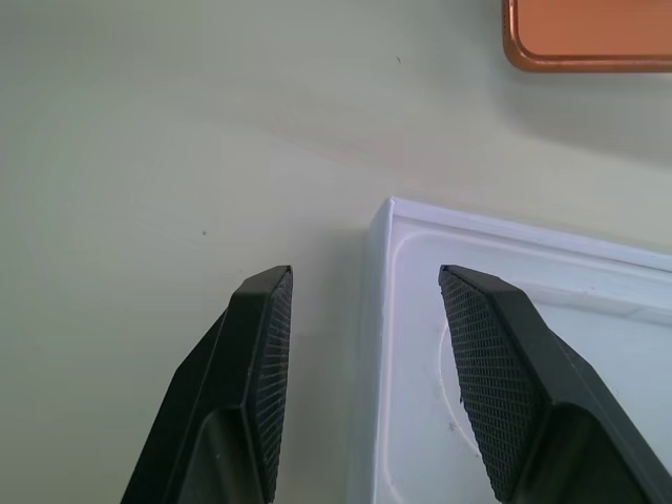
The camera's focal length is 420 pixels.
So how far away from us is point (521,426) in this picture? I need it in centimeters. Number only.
6

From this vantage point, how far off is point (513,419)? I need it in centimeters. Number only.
6

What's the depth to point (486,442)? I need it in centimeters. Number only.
7

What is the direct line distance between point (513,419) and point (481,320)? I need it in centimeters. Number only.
2

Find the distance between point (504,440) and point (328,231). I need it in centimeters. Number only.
10

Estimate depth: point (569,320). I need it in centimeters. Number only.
15

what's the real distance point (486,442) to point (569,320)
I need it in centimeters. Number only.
10

